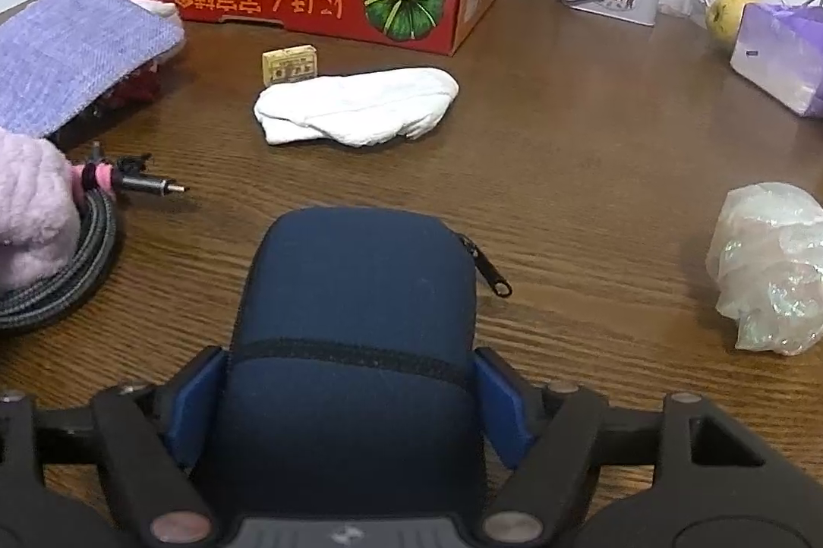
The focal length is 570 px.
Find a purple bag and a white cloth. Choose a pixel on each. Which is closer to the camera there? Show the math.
Purple bag: at (793, 52), depth ≈ 34.5 cm
White cloth: at (357, 111), depth ≈ 27.8 cm
Depths: 27.8 < 34.5
Closer to the camera: white cloth
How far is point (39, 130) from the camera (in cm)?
25.6
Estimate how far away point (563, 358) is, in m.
0.173
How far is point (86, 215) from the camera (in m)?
0.210
